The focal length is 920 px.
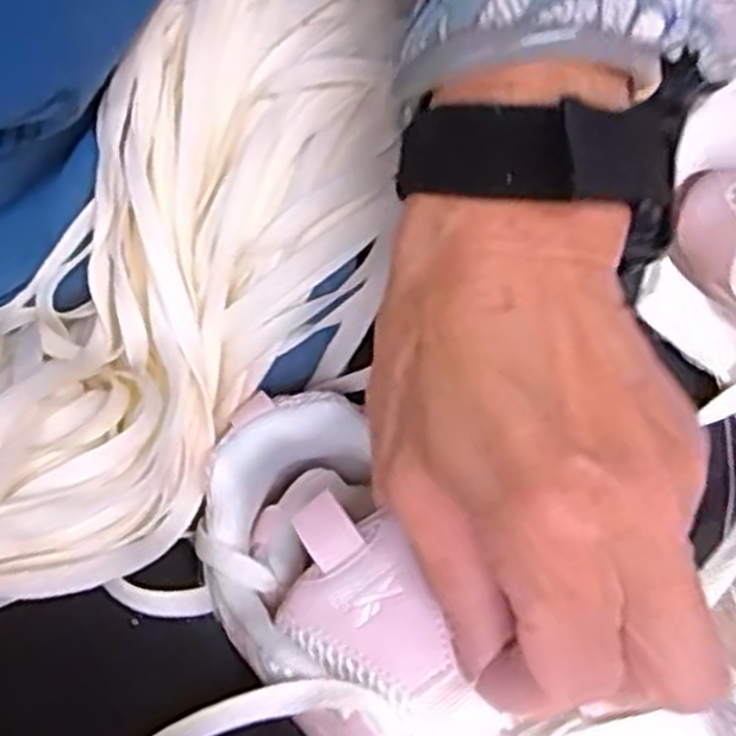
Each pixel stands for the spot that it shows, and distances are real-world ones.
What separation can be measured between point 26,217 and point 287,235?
0.091 m

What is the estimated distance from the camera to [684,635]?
8.08 inches

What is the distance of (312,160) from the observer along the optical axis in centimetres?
29.2

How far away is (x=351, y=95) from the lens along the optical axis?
29.4 centimetres

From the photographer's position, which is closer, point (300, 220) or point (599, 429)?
point (599, 429)

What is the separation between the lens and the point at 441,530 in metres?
0.226

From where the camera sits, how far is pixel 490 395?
7.97 inches

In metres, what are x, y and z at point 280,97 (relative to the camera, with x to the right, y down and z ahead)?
(-0.029, -0.087, 0.293)

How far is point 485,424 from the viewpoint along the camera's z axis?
7.95 inches

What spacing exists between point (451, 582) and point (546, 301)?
74mm

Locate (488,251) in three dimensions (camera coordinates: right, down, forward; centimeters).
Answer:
(2.7, -2.7, 21.5)

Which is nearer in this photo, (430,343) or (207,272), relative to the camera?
(430,343)

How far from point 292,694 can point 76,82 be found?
0.180 m

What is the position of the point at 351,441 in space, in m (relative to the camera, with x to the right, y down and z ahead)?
(-0.007, 0.026, 0.323)

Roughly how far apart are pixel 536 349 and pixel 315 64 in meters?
0.137

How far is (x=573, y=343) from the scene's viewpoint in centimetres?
21.2

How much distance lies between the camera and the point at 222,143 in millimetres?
295

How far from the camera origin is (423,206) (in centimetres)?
22.1

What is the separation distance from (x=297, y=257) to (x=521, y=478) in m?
0.128

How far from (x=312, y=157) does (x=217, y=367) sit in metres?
0.075
